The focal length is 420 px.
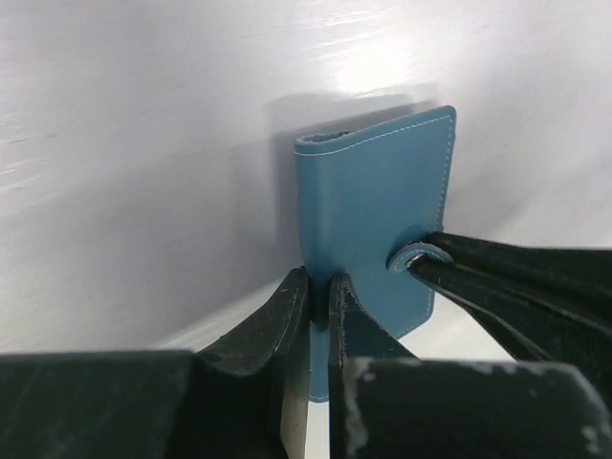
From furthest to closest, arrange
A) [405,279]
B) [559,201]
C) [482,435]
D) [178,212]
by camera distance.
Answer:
[559,201], [405,279], [178,212], [482,435]

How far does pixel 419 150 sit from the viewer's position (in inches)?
5.82

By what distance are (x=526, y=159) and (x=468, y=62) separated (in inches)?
2.84

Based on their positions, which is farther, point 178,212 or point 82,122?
point 178,212

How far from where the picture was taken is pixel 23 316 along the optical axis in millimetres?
125

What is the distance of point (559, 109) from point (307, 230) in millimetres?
159

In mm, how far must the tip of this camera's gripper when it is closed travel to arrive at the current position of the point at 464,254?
54

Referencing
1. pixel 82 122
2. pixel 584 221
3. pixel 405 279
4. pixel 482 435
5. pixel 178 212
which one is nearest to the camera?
pixel 482 435

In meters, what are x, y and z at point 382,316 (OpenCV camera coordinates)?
(0.032, 0.037, 0.171)

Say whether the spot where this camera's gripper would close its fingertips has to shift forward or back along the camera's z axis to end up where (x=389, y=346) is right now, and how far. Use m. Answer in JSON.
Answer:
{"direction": "back", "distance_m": 0.068}

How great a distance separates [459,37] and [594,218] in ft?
0.621

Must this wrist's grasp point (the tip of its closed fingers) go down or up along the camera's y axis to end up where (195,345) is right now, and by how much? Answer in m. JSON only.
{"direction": "down", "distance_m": 0.025}

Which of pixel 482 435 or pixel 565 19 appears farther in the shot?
pixel 565 19

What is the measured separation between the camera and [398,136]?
5.47 inches

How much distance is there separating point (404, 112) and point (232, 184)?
0.239ft

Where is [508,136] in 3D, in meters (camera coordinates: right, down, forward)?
(0.098, -0.045, 0.194)

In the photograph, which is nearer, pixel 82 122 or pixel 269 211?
pixel 82 122

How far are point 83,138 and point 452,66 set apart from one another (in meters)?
0.133

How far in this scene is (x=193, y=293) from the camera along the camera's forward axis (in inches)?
5.81

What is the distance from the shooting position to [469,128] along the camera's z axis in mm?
179

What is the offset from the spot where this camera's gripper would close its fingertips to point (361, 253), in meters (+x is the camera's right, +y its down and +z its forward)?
(0.014, -0.009, 0.003)

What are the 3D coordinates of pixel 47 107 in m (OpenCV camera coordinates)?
(-0.064, -0.030, 0.108)

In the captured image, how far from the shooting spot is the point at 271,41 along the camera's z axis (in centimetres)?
12.6

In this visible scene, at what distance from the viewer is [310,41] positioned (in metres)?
0.132

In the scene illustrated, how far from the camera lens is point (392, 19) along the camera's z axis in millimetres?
142

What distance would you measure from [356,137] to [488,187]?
103 millimetres

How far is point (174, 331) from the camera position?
15.0 cm
